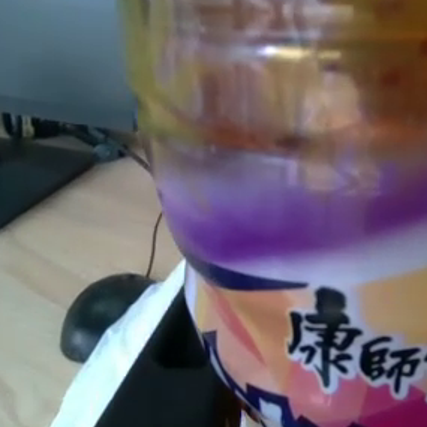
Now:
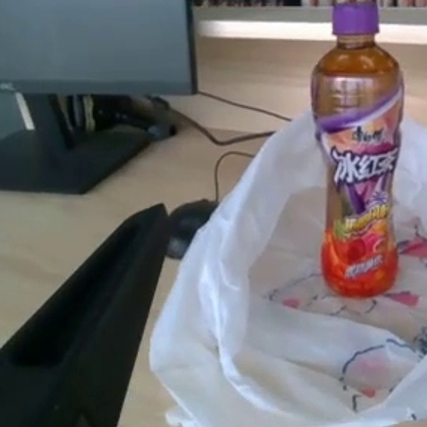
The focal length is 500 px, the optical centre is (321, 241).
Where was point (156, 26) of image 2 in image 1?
[93, 42]
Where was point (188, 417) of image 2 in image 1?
out of view
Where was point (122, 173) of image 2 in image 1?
[47, 206]
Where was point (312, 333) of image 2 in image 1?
out of view
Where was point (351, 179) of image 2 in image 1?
hidden
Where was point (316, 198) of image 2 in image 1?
hidden
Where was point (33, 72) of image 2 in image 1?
out of view
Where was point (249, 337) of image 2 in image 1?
out of view
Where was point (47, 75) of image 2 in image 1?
out of view
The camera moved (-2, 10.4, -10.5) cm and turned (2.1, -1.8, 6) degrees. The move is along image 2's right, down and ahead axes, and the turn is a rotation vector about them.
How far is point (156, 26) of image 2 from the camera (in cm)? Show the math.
Same point in image 1: (93, 42)
Lens distortion: small
Corrected for the turn = (93, 42) rotated by (-2.1, 1.8, -6) degrees = (96, 89)
Shift in y = 89 - 26 = 63 px
Pixels from centre = 89 - 241 = -152 px
Depth = (focal length * move down - pixels from centre * move ahead) / shift = (500 * 10.4 - (-152) * (-10.5)) / 63 = (5200 - 1596) / 63 = 3604 / 63 = 57.2 cm
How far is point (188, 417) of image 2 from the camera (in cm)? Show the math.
Same point in image 1: out of view, so can't triangulate
Estimated depth: about 29.4 cm
